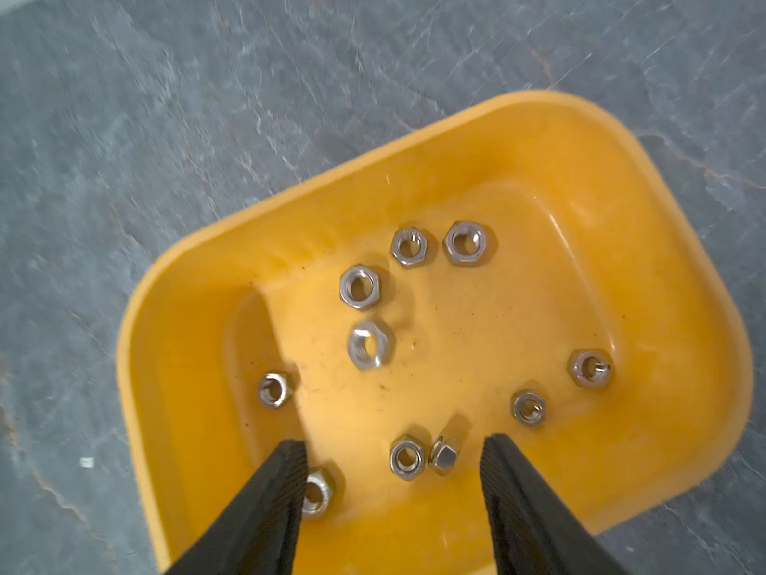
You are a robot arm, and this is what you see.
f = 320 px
- In centimeters, how far is the domed silver nut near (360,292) from the fingertips along x, y and z, given camera axes x forward, y left, z up? Positive values mean it lies in that axis's positive direction from the fingertips.
= (10.8, 2.2, 4.4)
